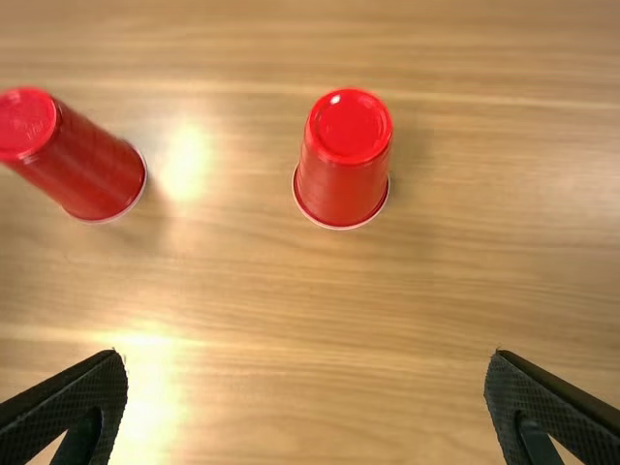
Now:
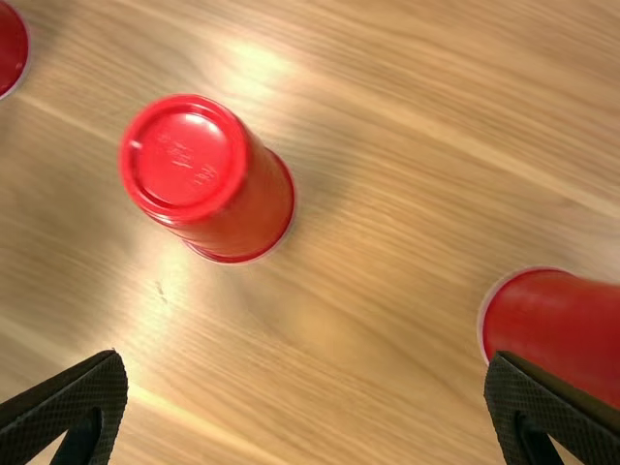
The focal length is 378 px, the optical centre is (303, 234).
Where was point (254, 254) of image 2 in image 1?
[121, 207]
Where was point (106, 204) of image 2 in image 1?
[12, 215]
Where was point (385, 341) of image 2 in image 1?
[234, 230]
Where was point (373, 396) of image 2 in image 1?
[238, 270]
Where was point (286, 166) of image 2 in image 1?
[131, 144]
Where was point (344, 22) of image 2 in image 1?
[142, 43]
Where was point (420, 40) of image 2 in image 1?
[196, 36]
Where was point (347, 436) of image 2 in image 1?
[229, 304]
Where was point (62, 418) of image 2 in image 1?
on the gripper
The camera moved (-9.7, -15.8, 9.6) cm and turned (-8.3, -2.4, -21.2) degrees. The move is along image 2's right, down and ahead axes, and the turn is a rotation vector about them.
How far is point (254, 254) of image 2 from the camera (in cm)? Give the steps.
In image 1: (121, 207)
Lens distortion: small
Corrected for the turn = (121, 207) rotated by (8.3, 2.4, 21.2) degrees = (166, 90)
Disparity in y = 90 − 254 = -164 px
Pixels from centre = 90 − 234 = -144 px
Depth = (focal length × move down − pixels from centre × move ahead) / disparity = (378 × (-15.8) − (-144) × 9.6) / (-164) = (-5972.4 − (-1382.4)) / (-164) = -4590 / (-164) = 28.0 cm
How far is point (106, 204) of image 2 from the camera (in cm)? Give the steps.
In image 1: (12, 215)
Lens distortion: small
Corrected for the turn = (12, 215) rotated by (8.3, 2.4, 21.2) degrees = (62, 59)
Disparity in y = 59 − 204 = -145 px
Pixels from centre = 59 − 234 = -175 px
Depth = (focal length × move down − pixels from centre × move ahead) / disparity = (378 × (-15.8) − (-175) × 9.6) / (-145) = (-5972.4 − (-1680)) / (-145) = -4292.4 / (-145) = 29.6 cm
